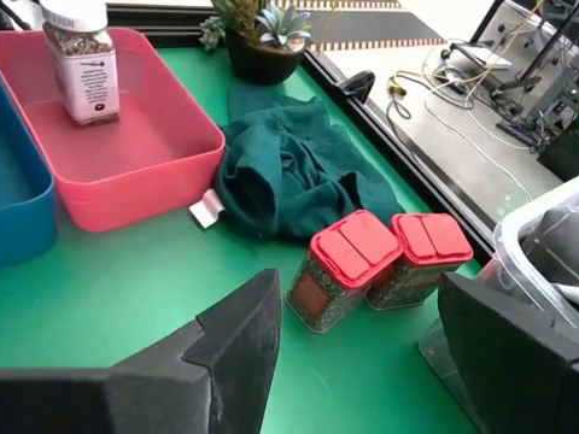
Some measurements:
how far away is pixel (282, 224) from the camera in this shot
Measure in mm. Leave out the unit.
349

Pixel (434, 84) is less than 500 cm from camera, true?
Yep.

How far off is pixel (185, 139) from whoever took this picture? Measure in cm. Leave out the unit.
38.7

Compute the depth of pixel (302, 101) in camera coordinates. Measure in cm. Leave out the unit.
51.1

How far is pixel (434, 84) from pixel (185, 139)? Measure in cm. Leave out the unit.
264.4

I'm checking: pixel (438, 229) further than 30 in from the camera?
Nope.

